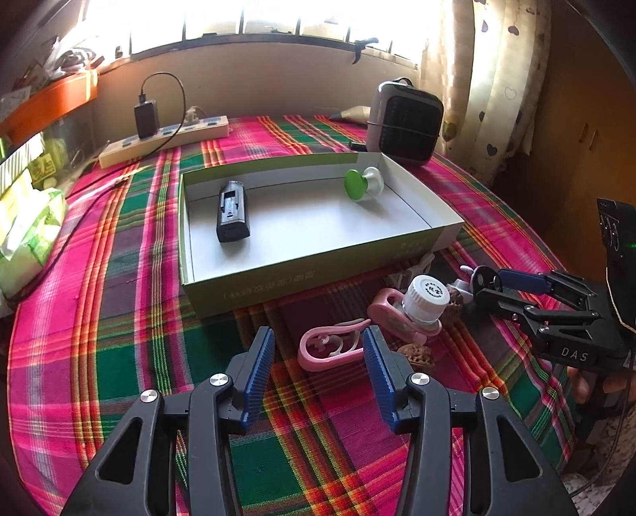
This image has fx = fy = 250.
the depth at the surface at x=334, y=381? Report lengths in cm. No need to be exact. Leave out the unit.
13
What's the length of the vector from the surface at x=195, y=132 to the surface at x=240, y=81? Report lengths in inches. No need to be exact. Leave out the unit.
9
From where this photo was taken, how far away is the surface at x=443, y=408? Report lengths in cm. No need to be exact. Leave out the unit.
6
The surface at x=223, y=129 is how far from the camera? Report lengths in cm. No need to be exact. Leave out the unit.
35
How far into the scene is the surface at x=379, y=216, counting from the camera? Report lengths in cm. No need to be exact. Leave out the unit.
24
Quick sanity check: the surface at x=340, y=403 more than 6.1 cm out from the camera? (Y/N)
Y
